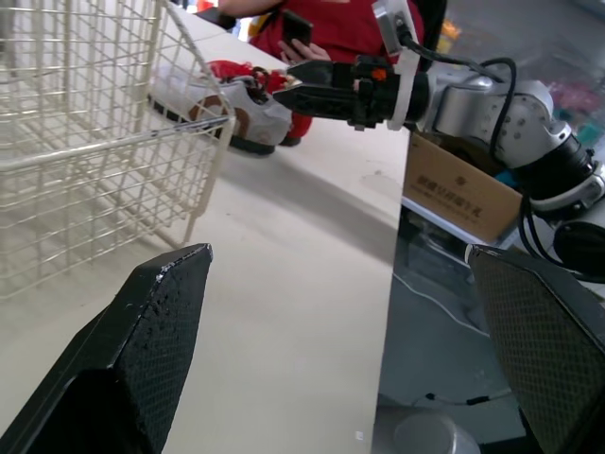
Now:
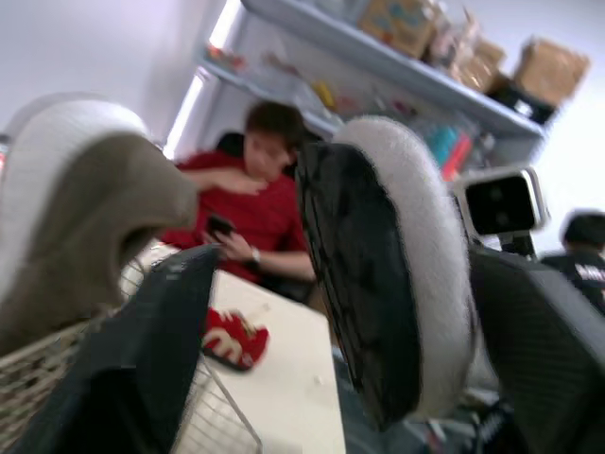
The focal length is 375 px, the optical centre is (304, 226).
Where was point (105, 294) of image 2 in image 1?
out of view
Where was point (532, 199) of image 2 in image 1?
out of view
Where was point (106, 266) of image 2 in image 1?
out of view
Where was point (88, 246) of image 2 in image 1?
out of view
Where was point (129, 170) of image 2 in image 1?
out of view
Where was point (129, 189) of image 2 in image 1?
out of view
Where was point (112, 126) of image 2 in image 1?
out of view
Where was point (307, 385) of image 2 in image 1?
[365, 172]
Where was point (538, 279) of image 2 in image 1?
on the gripper
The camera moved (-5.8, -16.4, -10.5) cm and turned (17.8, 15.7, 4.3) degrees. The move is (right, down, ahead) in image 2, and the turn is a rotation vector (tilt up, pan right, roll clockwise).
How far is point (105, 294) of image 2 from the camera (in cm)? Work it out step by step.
Same point in image 1: out of view, so can't triangulate
Estimated depth: about 20.5 cm
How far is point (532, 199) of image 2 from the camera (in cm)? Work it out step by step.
Same point in image 1: out of view, so can't triangulate
Estimated depth: about 23.5 cm
